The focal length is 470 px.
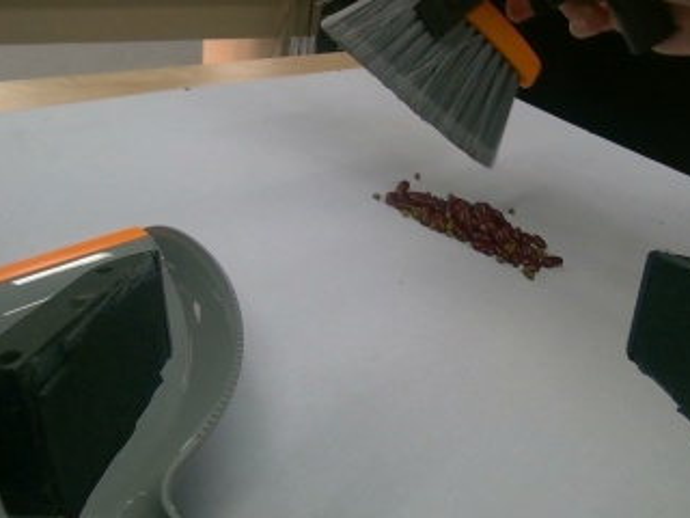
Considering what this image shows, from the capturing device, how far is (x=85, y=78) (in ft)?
1.450

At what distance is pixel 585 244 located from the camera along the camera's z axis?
35.3 cm

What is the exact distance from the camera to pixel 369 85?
1.795ft

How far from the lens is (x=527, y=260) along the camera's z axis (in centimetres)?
31.7

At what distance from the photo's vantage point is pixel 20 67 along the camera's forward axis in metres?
1.281

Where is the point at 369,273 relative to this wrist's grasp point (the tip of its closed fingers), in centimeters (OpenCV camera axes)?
(0.4, 0.6, 16.4)

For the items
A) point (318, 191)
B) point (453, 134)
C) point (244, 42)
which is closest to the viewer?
point (453, 134)

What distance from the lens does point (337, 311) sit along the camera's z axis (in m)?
0.246

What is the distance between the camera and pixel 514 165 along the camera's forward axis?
444 millimetres

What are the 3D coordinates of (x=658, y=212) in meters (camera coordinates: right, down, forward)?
(0.291, -0.043, 0.428)

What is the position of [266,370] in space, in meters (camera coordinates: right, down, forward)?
(-0.035, 0.050, 0.209)

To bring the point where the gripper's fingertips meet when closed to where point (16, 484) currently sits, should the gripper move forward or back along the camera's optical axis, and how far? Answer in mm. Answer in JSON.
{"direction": "back", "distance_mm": 52}

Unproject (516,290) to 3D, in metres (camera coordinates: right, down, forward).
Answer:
(0.107, 0.020, 0.292)

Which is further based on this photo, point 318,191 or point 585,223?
point 585,223

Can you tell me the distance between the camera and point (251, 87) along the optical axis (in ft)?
1.522

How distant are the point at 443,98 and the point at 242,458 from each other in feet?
0.797

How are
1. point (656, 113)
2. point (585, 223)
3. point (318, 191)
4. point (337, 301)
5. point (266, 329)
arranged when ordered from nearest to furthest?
1. point (266, 329)
2. point (337, 301)
3. point (318, 191)
4. point (585, 223)
5. point (656, 113)

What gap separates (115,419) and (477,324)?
218mm

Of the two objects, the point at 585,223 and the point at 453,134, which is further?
the point at 585,223

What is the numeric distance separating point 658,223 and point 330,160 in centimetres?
29.4

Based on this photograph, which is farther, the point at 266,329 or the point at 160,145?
the point at 160,145

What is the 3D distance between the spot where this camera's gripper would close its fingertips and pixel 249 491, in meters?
0.108

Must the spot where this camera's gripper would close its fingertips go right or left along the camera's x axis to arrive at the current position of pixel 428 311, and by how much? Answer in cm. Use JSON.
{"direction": "right", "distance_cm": 3.5}

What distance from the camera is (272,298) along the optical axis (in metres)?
0.243

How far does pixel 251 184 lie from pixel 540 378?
218mm

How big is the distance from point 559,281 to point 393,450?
0.182 metres
